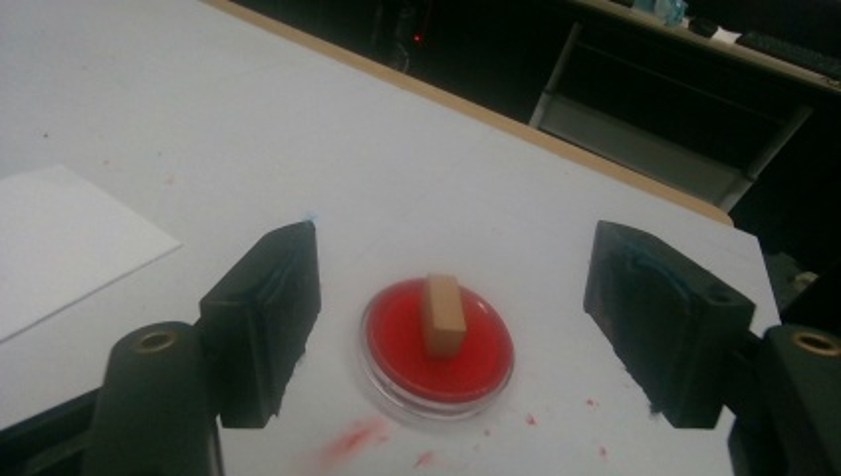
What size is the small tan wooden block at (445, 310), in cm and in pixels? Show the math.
Real span ≈ 4.0 cm
Endpoints: (445, 276), (445, 357)
Span in pixels = 357 - 276 = 81 px
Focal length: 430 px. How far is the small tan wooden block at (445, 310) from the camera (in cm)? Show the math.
Distance from the camera = focal length × real span / span in pixels = 430 × 4.0 / 81 = 21.2 cm
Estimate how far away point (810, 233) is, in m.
1.545
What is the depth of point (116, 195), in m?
0.261
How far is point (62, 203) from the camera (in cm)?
24.5
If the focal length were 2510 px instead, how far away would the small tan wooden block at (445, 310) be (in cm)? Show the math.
Distance from the camera = focal length × real span / span in pixels = 2510 × 4.0 / 81 = 124.0 cm
